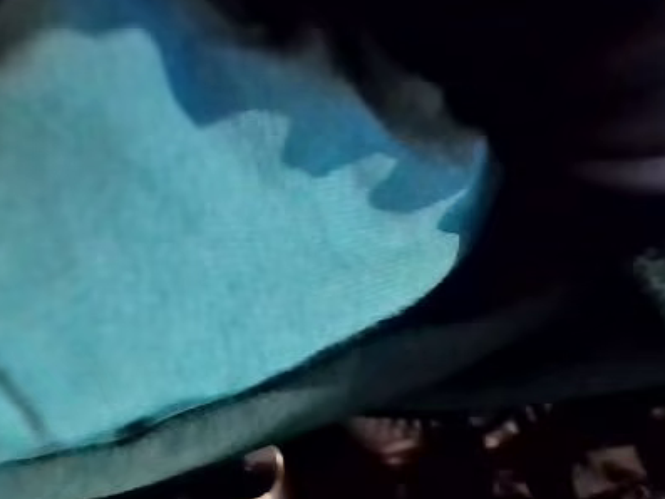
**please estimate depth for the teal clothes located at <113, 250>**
Approximately 0.06 metres

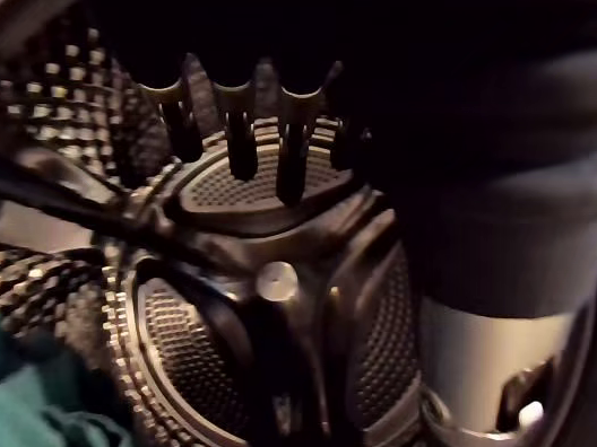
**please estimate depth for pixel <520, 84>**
Approximately 0.06 metres

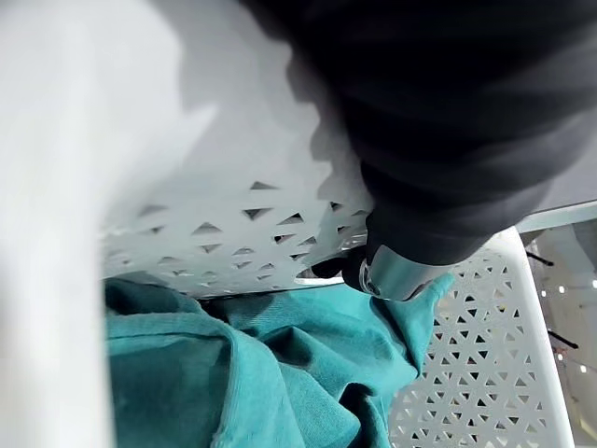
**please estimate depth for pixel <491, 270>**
Approximately 0.20 metres

